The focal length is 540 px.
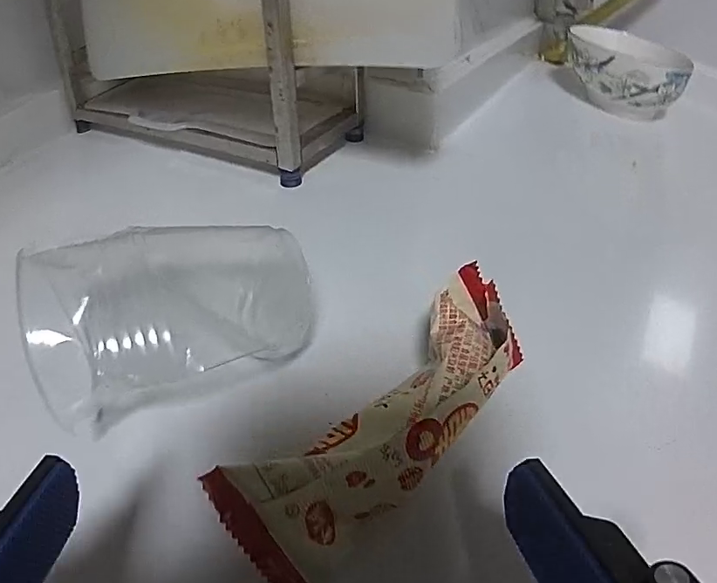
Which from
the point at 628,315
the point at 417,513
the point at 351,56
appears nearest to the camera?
the point at 417,513

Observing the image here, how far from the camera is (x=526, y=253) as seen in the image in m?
0.252

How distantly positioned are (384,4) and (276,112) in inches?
3.22

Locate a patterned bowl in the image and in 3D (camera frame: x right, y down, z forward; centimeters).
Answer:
(631, 72), at (22.3, -17.4, 36.3)

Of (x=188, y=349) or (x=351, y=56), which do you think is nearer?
(x=188, y=349)

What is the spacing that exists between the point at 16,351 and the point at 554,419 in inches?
8.65

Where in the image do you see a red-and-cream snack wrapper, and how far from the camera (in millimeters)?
(379,449), 128 millimeters

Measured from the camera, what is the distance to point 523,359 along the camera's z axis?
0.656ft

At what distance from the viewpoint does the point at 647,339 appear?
210 millimetres

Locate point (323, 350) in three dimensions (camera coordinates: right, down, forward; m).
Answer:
(-0.013, 0.022, 0.203)

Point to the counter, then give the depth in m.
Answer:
[643, 250], 0.259 m

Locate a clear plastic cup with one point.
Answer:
[162, 321]

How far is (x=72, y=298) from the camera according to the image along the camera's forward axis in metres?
0.144

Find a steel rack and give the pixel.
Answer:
[205, 76]

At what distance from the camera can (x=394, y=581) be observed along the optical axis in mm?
135

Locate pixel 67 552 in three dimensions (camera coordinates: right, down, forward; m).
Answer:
(-0.088, 0.081, 0.132)

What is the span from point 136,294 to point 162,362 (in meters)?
0.024

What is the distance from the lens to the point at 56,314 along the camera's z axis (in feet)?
0.454

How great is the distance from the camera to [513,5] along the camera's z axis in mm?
432

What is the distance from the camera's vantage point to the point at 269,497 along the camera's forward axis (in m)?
0.120

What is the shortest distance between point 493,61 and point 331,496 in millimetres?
381

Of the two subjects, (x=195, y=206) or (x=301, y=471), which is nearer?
(x=301, y=471)
